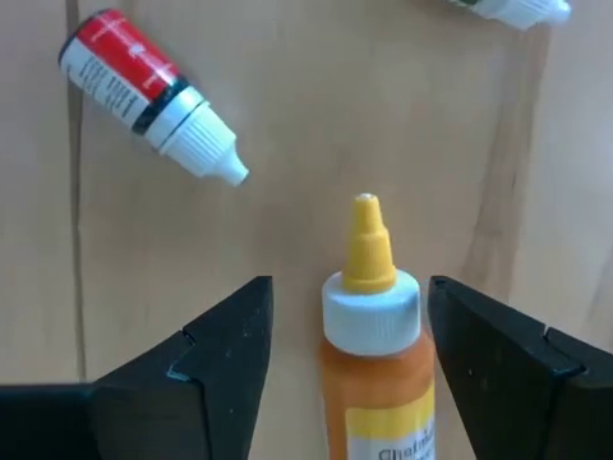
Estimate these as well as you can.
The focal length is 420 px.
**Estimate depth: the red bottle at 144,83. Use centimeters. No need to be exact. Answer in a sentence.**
The range from the camera to the red bottle at 144,83 is 9 centimeters.

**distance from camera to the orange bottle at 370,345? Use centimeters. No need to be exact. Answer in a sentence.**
The camera sees the orange bottle at 370,345 at a depth of 10 centimeters.

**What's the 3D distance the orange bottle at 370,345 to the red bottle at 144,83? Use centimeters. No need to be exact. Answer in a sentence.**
Taking depth into account, the orange bottle at 370,345 and the red bottle at 144,83 are 8 centimeters apart.

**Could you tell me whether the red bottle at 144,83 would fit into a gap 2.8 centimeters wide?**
yes

